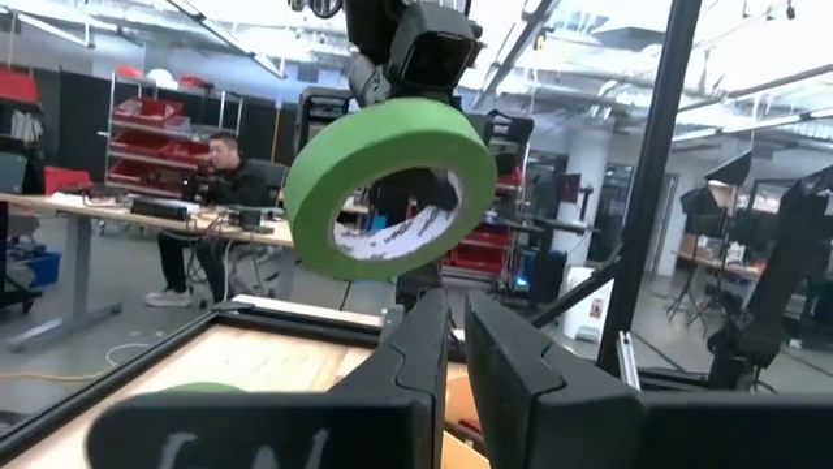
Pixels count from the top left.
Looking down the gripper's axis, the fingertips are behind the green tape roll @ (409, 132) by 9.5 cm.
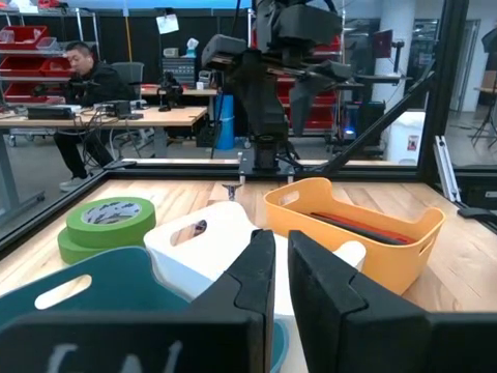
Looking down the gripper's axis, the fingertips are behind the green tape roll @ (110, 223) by 31.1 cm.
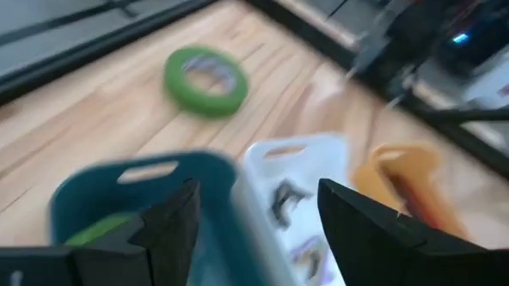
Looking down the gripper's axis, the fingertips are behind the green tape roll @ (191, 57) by 32.6 cm.
